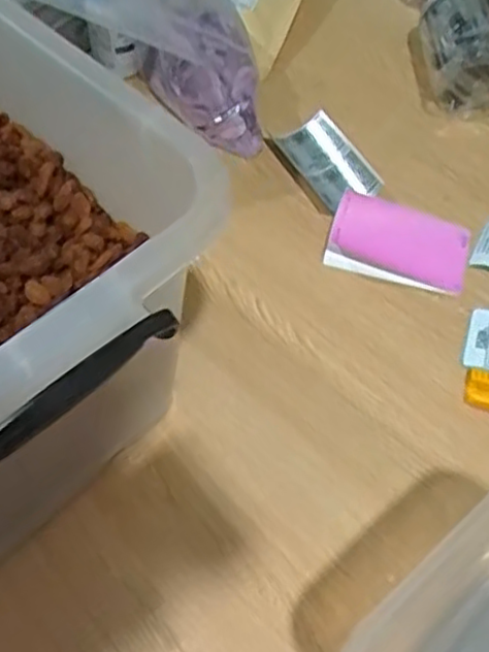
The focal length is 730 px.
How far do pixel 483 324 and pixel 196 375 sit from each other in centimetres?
25.3

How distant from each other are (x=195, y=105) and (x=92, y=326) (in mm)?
429

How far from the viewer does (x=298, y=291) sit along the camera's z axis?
26.34 inches

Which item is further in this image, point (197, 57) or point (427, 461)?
point (197, 57)

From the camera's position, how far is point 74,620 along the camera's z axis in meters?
0.519

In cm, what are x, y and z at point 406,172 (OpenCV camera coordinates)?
(16.1, -15.2, 73.9)

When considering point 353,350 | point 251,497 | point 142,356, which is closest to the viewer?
point 142,356

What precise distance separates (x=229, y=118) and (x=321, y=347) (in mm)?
253

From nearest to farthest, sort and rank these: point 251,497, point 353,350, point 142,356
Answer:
1. point 142,356
2. point 251,497
3. point 353,350

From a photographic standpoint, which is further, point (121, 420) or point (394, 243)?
point (394, 243)

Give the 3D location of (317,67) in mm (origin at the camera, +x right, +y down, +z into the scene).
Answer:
(81, -288, 833)

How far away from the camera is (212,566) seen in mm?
542

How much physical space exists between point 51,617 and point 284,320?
312 millimetres

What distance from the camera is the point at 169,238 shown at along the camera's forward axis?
37.6cm

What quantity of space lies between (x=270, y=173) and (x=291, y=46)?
187 millimetres

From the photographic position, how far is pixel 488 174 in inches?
28.95

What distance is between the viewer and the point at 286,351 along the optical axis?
63.5 cm

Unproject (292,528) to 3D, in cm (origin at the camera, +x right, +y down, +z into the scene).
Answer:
(3.7, 15.7, 55.9)

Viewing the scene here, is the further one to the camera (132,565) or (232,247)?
(232,247)

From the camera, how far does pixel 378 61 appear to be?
2.770ft

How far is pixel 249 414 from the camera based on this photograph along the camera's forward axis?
23.73 inches

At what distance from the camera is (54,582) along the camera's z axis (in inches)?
20.88

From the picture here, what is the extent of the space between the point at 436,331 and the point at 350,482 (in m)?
0.163
